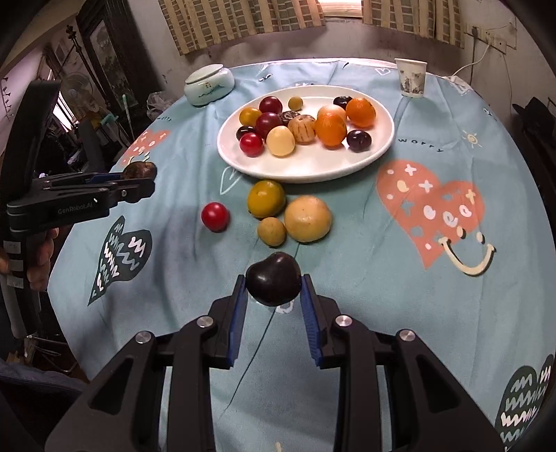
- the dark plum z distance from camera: 109 mm
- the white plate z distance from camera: 221 mm
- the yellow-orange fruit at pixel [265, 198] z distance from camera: 213 mm
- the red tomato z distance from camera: 227 mm
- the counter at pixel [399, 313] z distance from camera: 151 mm
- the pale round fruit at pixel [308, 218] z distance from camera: 190 mm
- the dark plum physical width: 31 mm
